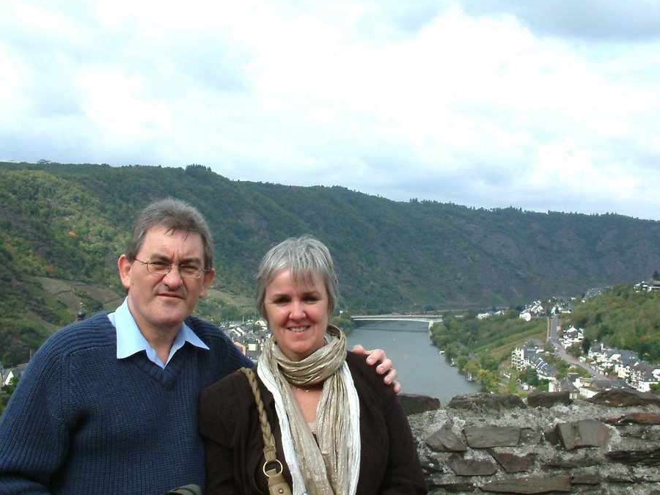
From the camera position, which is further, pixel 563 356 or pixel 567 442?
pixel 563 356

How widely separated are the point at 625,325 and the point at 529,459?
20.8 meters

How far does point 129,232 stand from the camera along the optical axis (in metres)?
1.99

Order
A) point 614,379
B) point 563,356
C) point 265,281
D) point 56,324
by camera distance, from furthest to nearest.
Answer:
point 56,324, point 563,356, point 614,379, point 265,281

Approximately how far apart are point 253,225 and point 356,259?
680 inches

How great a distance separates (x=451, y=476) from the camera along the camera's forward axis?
258 centimetres

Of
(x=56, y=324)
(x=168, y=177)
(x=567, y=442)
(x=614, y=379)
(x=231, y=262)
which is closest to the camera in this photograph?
(x=567, y=442)

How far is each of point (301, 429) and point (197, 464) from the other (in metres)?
0.33

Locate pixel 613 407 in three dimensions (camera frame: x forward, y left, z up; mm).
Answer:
(2843, -1298, -733)

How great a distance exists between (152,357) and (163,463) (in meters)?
0.31

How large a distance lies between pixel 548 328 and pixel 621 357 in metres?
25.5

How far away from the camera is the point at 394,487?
75.5 inches

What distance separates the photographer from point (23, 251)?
42.2 meters

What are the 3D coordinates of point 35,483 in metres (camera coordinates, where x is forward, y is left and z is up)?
(1.63, 0.79, -0.64)

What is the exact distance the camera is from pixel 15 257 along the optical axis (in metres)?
40.8

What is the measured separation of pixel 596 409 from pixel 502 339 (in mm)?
39534

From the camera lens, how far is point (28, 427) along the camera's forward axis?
1626 mm

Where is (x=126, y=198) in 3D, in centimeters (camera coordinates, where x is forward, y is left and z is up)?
(5804, 1936, 467)

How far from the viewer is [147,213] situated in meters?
1.91

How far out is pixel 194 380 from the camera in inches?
76.7

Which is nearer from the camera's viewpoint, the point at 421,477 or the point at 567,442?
the point at 421,477

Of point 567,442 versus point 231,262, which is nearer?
point 567,442

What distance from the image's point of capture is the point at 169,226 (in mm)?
1889
